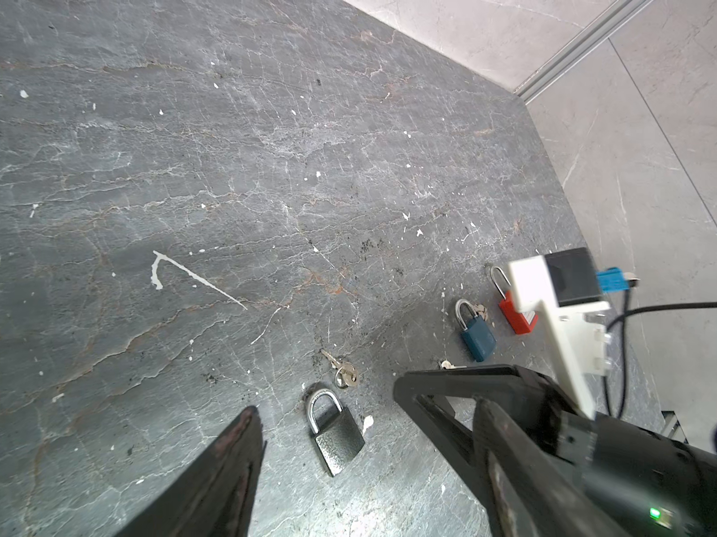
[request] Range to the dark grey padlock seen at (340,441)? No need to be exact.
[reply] 22 cm or so.
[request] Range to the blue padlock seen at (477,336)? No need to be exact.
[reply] 33 cm or so.
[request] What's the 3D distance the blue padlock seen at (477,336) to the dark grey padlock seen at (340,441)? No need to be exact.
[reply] Somewhere around 18 cm.
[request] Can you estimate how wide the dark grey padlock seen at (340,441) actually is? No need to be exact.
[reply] Looks like 3 cm.
